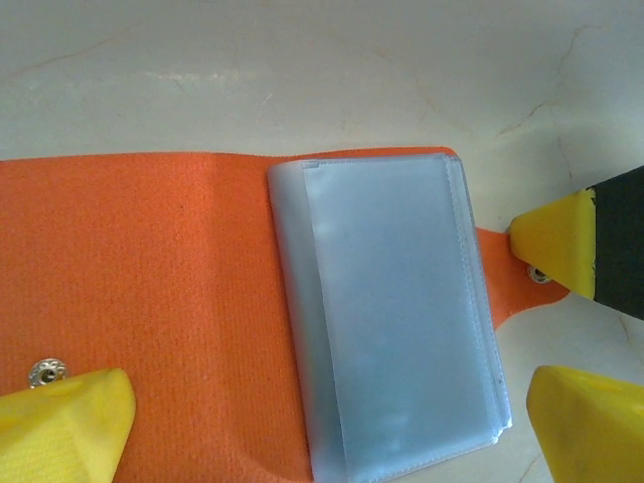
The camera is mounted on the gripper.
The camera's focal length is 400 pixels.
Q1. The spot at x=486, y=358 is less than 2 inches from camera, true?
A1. no

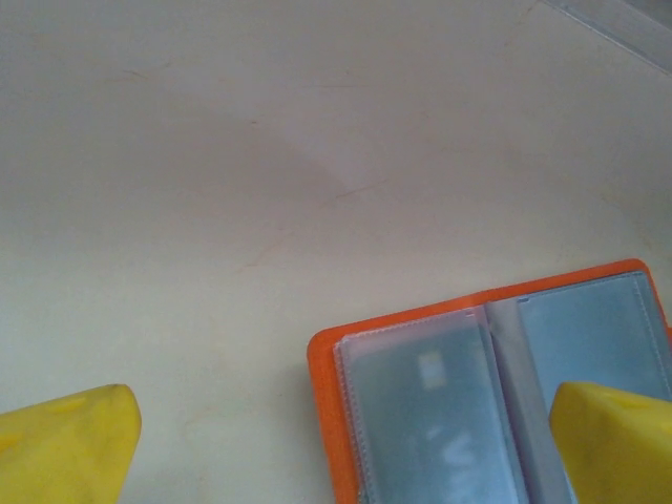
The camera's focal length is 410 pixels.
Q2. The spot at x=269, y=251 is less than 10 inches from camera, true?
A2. yes

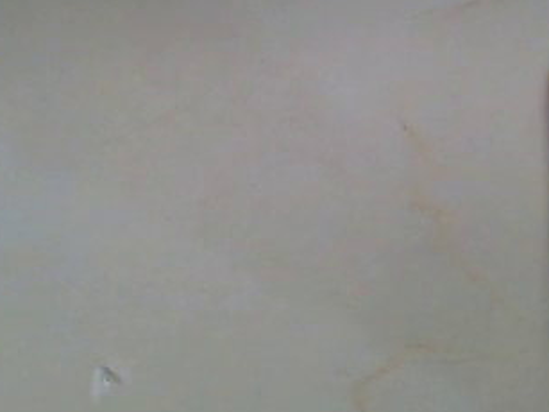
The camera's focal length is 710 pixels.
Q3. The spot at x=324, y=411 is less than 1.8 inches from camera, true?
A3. no

